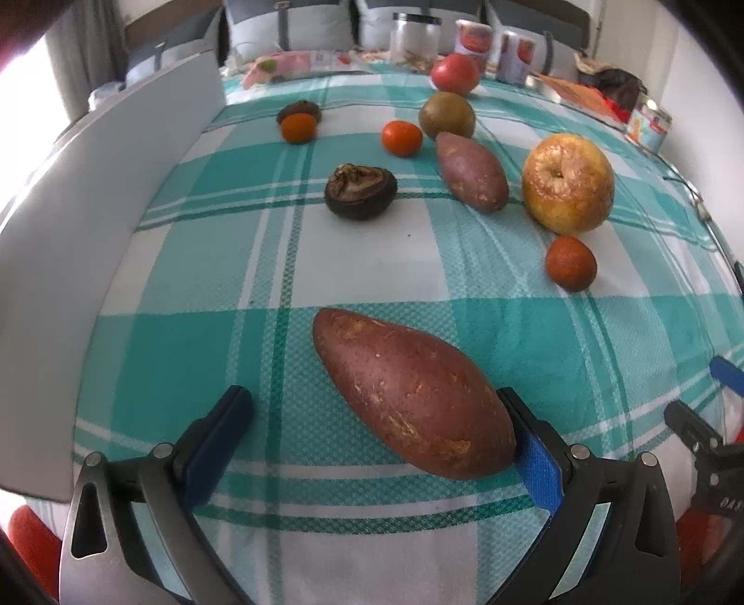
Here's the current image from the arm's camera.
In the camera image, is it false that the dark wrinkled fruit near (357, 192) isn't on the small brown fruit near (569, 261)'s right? no
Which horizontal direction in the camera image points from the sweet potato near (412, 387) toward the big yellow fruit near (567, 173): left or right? right
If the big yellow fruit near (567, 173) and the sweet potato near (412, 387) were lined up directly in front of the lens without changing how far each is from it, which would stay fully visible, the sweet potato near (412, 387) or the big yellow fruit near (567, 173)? the sweet potato
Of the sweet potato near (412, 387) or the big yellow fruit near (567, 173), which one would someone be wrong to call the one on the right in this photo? the sweet potato
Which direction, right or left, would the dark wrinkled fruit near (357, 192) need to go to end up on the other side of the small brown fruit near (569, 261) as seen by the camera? right
